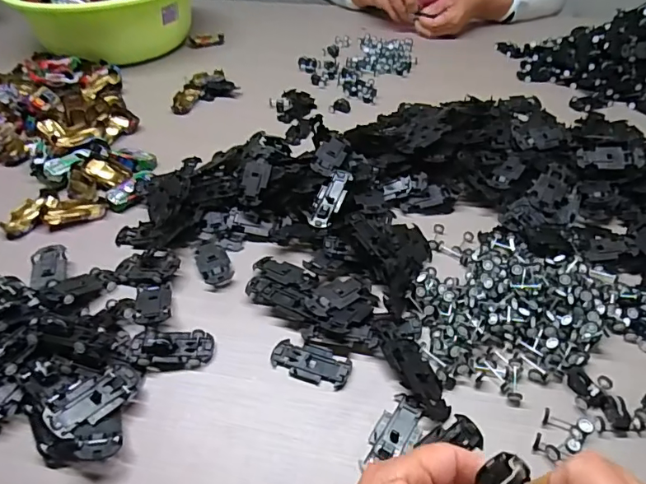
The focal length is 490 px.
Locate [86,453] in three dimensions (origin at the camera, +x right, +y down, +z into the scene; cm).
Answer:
(-15.4, 13.8, 32.4)

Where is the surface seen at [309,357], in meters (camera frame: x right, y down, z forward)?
(-0.011, 0.094, 0.394)

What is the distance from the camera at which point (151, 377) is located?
39.0cm

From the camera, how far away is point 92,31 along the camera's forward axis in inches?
30.35

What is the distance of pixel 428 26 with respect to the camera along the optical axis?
2.928 feet

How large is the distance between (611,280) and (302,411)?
303 millimetres

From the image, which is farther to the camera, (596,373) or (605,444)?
(596,373)

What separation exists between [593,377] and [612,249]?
154 mm

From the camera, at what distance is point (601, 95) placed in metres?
0.69

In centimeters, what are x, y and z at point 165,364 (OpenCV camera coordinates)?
(-12.7, 9.9, 39.6)

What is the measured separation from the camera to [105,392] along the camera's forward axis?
1.189 ft

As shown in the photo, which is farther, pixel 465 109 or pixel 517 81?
pixel 517 81

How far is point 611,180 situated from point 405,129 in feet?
0.75

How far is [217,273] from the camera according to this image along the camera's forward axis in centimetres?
45.9

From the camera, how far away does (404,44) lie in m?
0.84

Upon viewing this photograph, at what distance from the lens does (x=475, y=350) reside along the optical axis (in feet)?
1.27

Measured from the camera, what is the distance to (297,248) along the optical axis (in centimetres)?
50.0

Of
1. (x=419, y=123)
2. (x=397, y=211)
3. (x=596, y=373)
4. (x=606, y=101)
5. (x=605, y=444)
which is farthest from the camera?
(x=606, y=101)

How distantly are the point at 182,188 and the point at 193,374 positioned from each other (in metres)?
0.21

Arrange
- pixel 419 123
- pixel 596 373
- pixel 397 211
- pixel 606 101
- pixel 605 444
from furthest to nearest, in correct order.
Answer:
1. pixel 606 101
2. pixel 419 123
3. pixel 397 211
4. pixel 596 373
5. pixel 605 444

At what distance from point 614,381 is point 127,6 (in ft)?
2.69

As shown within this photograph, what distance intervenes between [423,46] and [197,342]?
0.70m

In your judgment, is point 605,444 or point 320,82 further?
point 320,82
